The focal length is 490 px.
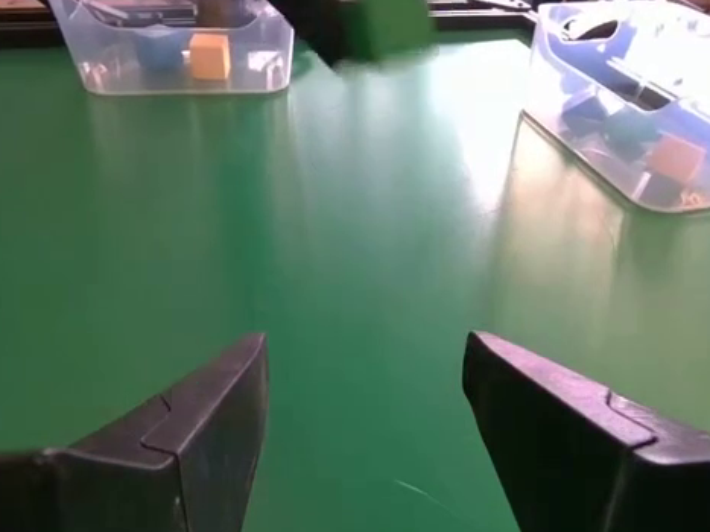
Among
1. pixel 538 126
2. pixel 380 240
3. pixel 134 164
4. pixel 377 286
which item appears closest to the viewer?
pixel 377 286

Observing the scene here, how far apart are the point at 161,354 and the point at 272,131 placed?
0.231 meters

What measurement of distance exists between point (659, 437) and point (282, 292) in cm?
21.8

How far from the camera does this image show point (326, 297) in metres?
0.268

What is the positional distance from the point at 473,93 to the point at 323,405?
0.382 m

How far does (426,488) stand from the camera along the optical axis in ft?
0.641

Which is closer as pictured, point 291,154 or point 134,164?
point 134,164

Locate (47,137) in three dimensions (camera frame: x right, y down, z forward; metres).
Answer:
(-0.235, -0.098, 0.367)

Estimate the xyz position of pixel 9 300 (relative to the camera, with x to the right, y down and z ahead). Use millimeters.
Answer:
(-178, 18, 246)

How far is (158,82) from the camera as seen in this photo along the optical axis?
426 millimetres

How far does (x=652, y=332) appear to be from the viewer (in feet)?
0.889

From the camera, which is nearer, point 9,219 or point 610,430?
point 610,430

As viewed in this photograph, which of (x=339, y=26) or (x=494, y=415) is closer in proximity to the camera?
(x=494, y=415)

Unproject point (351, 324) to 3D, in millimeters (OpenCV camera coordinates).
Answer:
(-2, 30, 255)

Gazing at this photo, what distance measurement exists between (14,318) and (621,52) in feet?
1.780

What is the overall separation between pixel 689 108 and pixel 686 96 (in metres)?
0.185

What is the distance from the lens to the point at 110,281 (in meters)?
0.261

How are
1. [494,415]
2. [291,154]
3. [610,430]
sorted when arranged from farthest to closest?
[291,154]
[494,415]
[610,430]

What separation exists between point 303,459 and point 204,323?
88 mm

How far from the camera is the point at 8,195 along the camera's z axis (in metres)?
0.309

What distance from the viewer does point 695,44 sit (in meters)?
0.467

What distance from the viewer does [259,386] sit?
3.68 inches

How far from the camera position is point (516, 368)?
86 mm
